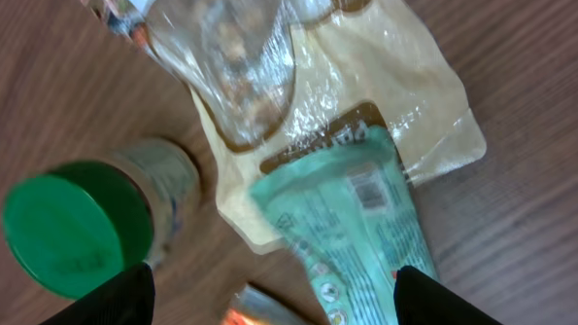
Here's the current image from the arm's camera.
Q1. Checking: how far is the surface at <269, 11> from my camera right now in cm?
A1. 16

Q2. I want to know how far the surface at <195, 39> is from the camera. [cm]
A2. 16

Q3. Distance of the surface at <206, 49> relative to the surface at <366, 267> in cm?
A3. 14

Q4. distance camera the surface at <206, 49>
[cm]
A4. 17

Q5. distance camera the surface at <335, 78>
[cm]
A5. 16

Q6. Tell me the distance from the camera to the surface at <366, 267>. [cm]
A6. 17

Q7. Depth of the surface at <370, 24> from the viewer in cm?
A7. 16

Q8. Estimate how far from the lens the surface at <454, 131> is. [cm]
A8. 17

